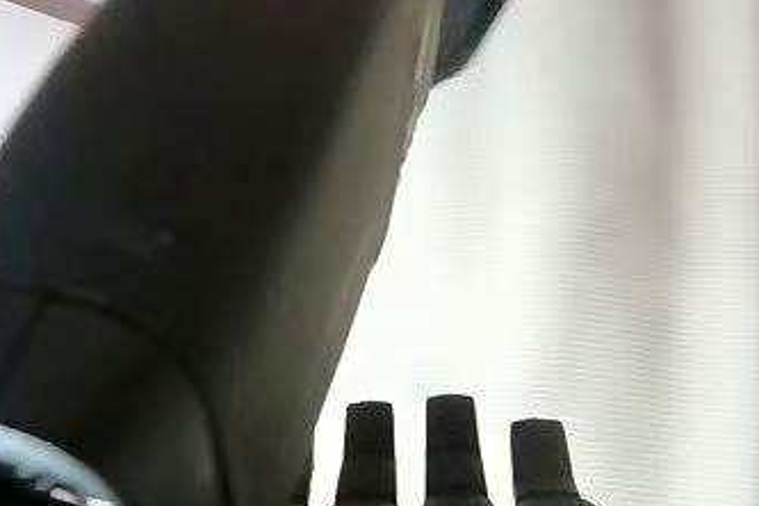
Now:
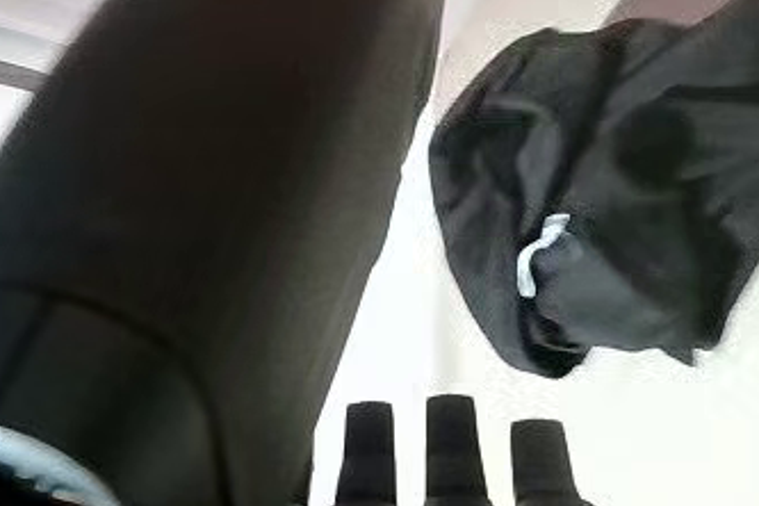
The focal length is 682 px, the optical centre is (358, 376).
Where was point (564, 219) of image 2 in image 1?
hidden
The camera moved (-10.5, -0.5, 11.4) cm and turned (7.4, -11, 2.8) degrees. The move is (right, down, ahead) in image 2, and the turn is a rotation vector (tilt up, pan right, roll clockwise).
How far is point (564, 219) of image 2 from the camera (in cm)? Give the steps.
In image 1: hidden, so can't triangulate
Depth by eye ≈ 37.3 cm
